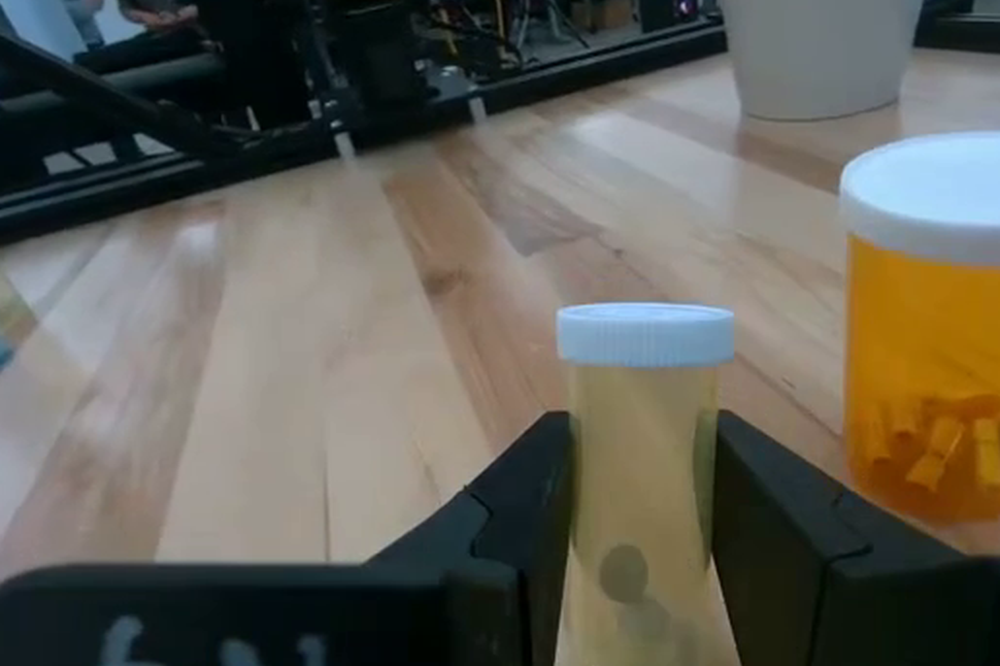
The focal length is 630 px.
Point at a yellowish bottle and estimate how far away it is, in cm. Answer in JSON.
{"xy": [993, 214], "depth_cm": 9.7}
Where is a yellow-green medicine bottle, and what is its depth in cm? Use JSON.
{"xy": [643, 350], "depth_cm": 8.8}
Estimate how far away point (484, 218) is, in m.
0.340
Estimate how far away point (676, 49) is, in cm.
57.7
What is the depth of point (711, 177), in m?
0.330
